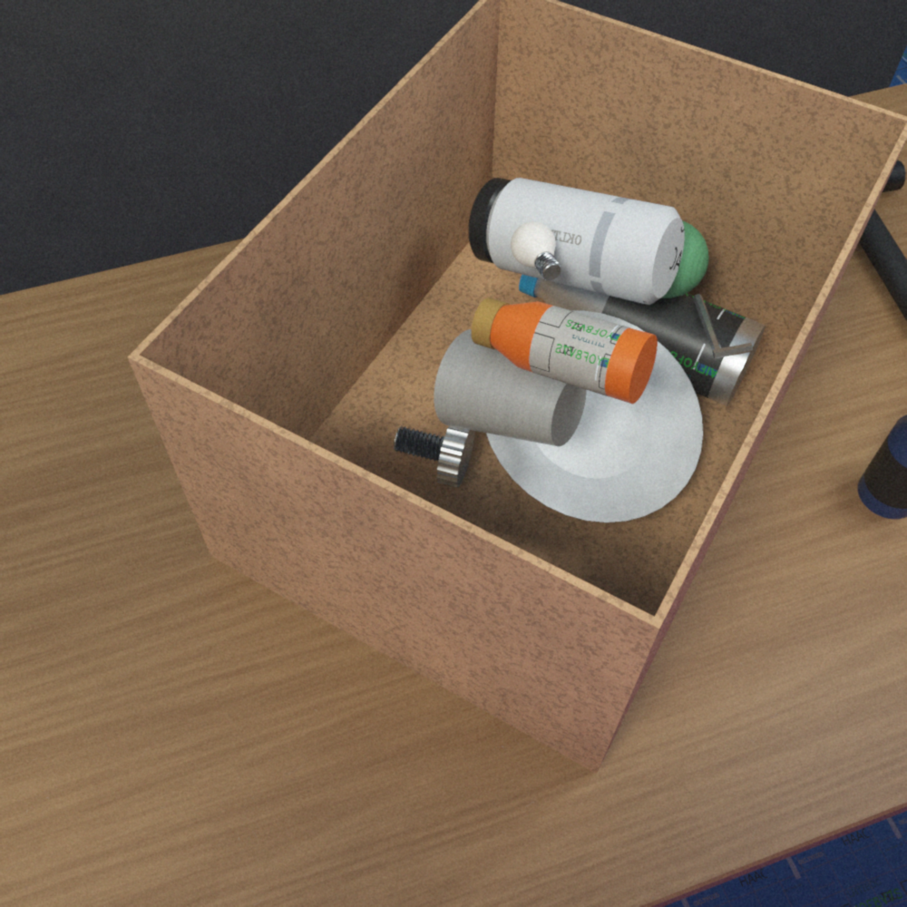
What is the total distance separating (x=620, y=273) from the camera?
65.5cm

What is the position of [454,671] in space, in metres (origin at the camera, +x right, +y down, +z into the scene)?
(0.001, 0.134, 0.613)

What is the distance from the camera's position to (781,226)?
2.405ft

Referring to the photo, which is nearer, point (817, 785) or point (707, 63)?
point (817, 785)

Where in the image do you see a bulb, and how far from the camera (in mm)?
(536, 248), 649 mm

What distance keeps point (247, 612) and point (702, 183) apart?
1.490 feet

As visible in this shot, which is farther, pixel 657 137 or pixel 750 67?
pixel 657 137

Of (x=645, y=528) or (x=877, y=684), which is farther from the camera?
(x=645, y=528)

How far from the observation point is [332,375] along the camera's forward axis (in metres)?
0.738

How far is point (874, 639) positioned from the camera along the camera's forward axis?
667 mm

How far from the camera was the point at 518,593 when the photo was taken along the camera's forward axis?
482 millimetres

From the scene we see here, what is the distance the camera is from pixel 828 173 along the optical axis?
0.681 meters

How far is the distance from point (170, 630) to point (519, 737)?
24.2 centimetres

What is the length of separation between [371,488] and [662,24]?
88.0 cm

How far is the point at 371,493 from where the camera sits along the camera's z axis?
0.485 metres

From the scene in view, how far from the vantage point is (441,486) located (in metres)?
0.729

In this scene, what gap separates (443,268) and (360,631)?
0.338 metres

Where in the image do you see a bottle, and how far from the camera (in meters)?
(568, 346), 0.579 meters

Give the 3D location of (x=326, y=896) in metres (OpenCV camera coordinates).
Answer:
(-0.073, 0.257, 0.576)
